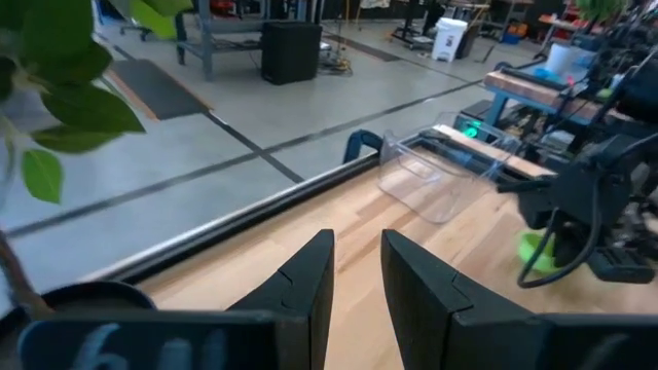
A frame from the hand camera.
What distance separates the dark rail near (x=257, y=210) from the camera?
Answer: Somewhere near 0.50 m.
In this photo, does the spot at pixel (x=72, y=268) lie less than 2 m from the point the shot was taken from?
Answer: yes
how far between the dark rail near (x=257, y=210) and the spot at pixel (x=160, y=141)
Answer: About 2.08 m.
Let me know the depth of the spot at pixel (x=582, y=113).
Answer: Close to 1.41 m.
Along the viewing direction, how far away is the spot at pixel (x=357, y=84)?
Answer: Around 3.95 m.
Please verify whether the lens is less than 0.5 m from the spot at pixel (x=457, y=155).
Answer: no
